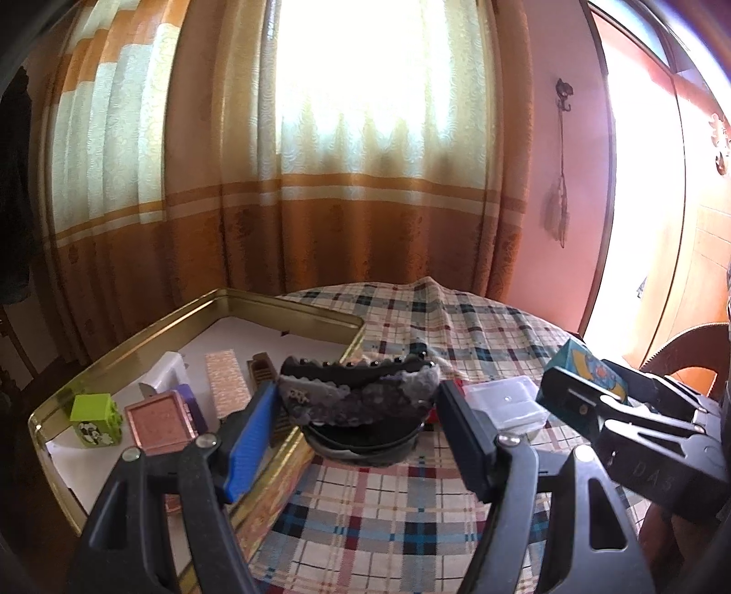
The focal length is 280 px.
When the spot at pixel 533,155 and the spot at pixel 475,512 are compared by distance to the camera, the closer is the spot at pixel 475,512.
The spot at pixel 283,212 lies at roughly 63.6 centimetres from the camera.
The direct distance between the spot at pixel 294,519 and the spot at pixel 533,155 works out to 96.6 centimetres.
